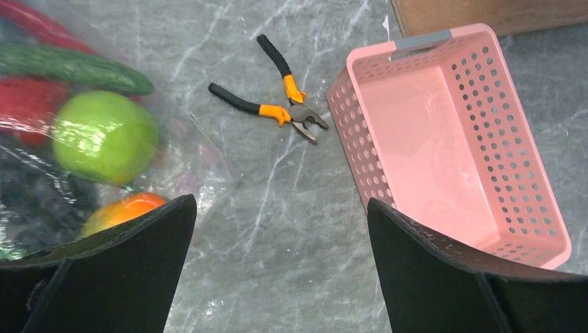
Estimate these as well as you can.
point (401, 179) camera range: 39.3 centimetres
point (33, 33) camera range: 26.4 centimetres
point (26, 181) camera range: 21.9 centimetres
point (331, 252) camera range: 35.3 centimetres
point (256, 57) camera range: 35.6 centimetres
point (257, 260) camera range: 32.8 centimetres
